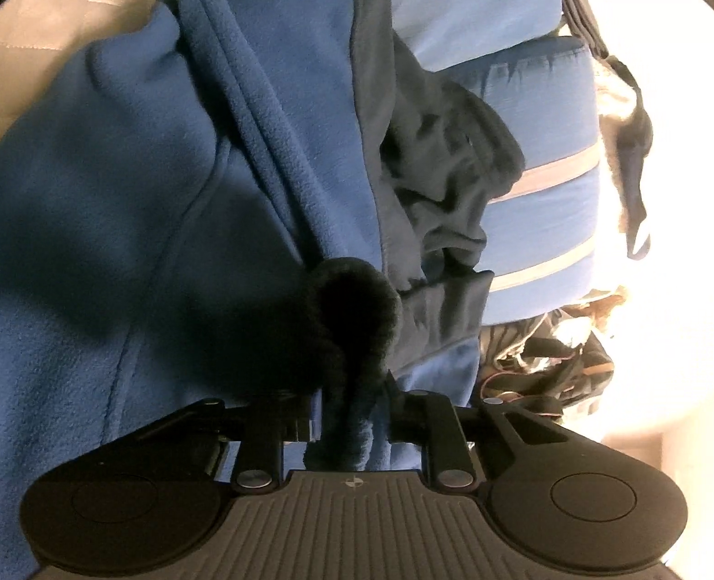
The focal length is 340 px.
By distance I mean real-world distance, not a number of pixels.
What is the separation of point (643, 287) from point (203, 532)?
1.200 meters

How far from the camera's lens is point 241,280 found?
0.542ft

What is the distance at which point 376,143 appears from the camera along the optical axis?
0.270m

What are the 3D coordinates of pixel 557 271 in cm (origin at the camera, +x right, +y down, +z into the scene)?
(40.9, -4.2, 60.3)

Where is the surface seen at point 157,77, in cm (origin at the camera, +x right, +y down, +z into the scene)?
(-9.4, -10.2, 11.7)

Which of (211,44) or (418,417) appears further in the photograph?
(211,44)

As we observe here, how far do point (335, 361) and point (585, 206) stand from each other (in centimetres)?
58.0

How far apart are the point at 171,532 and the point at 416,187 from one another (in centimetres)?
37.3

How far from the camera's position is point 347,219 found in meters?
0.250

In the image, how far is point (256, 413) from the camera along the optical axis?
84mm

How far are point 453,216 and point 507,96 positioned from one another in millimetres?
183

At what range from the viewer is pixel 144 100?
11.2 cm

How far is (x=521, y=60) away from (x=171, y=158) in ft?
1.403

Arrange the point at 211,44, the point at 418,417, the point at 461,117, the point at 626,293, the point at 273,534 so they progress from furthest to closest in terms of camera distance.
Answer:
the point at 626,293 > the point at 461,117 > the point at 211,44 > the point at 418,417 > the point at 273,534

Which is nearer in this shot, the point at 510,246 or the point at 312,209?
the point at 312,209

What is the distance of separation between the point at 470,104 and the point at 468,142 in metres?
0.054

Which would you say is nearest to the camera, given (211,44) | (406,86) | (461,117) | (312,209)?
(211,44)

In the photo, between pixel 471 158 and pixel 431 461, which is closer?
pixel 431 461

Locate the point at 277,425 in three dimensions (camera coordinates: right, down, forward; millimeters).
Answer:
(-20, 34, 79)

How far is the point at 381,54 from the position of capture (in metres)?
0.227

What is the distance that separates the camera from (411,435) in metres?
0.089

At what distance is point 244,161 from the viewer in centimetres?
16.6

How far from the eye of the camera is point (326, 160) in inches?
8.65
